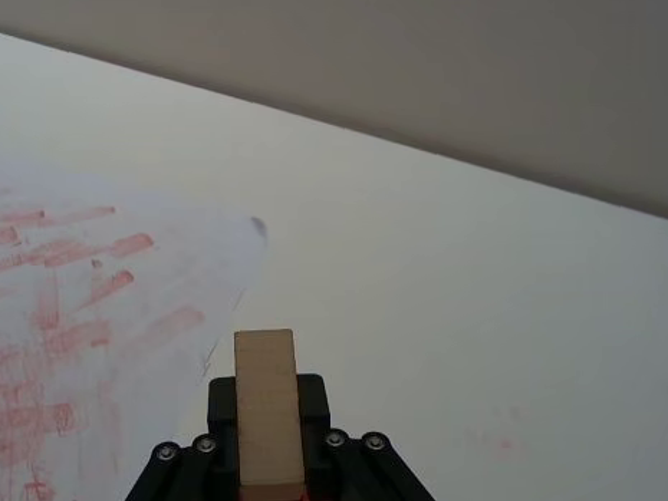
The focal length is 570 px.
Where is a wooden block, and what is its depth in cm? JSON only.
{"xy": [267, 415], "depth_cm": 15.2}
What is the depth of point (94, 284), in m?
0.263
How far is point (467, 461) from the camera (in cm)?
22.1
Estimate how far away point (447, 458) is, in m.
0.222
